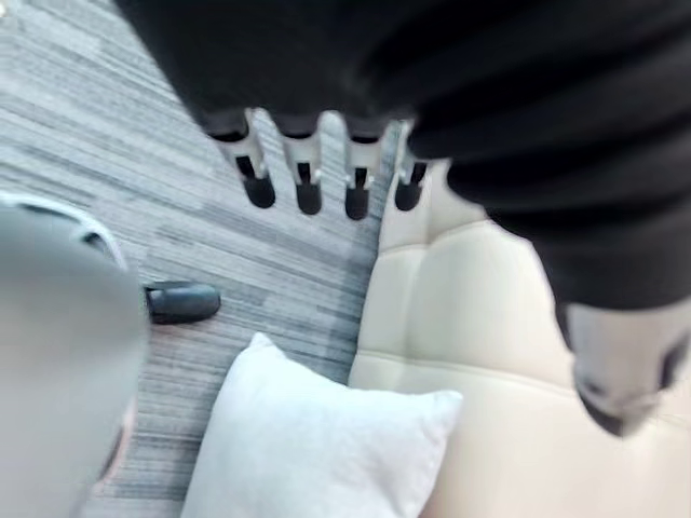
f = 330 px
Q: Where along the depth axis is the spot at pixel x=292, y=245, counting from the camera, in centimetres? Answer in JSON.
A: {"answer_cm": 66.2}
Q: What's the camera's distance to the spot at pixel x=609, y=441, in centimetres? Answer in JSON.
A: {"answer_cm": 40.1}
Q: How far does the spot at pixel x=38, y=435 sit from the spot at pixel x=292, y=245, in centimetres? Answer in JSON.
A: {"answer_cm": 53.2}
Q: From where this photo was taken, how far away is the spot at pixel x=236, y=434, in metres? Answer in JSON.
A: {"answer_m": 0.431}
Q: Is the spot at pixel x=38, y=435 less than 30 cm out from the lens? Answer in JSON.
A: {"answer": true}
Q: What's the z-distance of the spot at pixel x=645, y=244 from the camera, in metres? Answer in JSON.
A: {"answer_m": 0.071}
